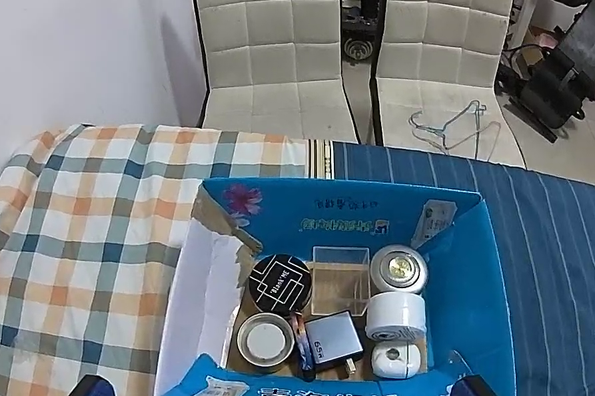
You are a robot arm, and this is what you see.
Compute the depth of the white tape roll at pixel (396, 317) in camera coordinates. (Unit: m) 0.41 m
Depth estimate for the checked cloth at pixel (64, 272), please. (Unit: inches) 20 in
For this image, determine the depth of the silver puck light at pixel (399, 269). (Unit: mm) 438 mm
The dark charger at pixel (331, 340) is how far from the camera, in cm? 43 cm
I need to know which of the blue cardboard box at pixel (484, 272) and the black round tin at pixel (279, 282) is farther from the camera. the black round tin
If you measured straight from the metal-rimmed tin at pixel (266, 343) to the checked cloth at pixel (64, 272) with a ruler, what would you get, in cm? 30 cm
